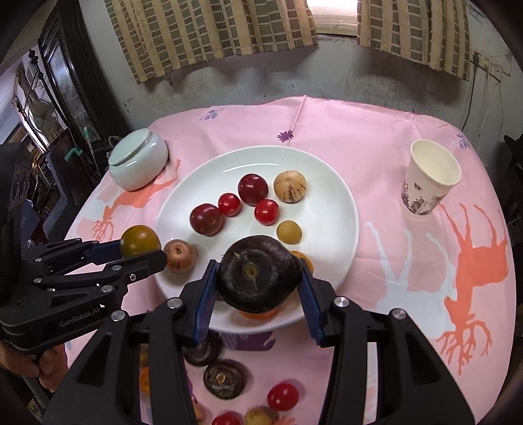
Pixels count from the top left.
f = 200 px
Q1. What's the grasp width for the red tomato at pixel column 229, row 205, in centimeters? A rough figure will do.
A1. about 3 centimeters

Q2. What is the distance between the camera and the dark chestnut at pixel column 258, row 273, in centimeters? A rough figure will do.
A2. about 10 centimeters

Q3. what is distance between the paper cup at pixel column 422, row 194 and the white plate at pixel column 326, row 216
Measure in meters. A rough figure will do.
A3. about 0.12 meters

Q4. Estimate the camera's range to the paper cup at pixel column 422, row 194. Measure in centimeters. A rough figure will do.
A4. about 17 centimeters

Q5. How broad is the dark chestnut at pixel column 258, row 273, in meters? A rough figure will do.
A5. about 0.04 meters

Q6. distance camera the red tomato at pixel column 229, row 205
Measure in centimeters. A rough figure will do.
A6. about 25 centimeters

